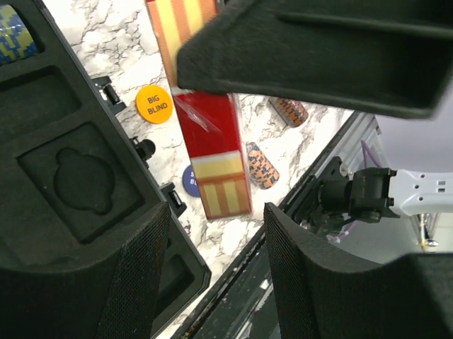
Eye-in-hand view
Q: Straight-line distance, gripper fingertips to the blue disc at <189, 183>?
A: approx. 23.2 cm
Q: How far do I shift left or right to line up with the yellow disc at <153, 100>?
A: 8.9 cm left
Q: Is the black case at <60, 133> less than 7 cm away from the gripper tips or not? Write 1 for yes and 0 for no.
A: 0
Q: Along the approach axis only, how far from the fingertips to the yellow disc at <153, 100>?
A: approx. 21.3 cm
